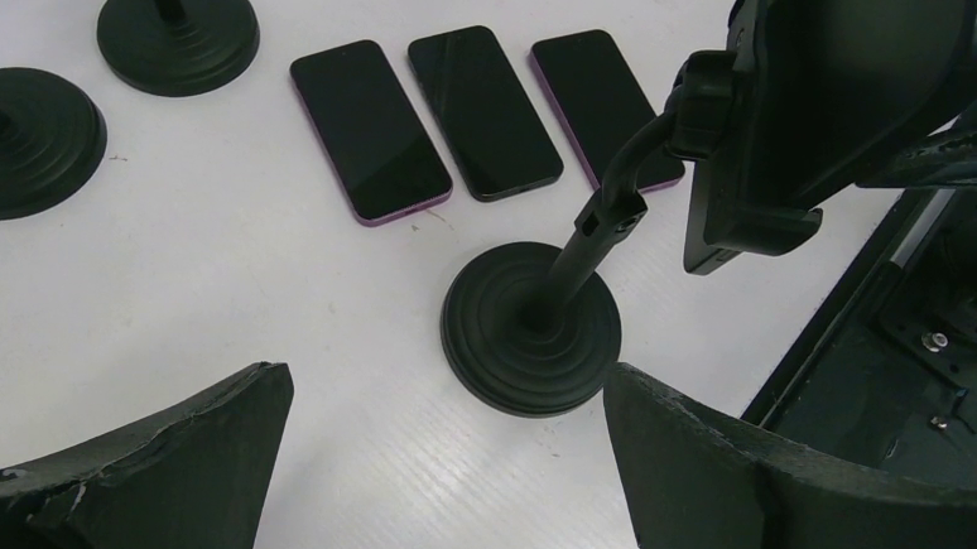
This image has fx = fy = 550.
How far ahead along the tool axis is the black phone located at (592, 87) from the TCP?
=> approx. 31.5 centimeters
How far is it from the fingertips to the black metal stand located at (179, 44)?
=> approx. 37.1 centimeters
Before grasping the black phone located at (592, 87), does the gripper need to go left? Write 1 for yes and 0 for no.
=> 0
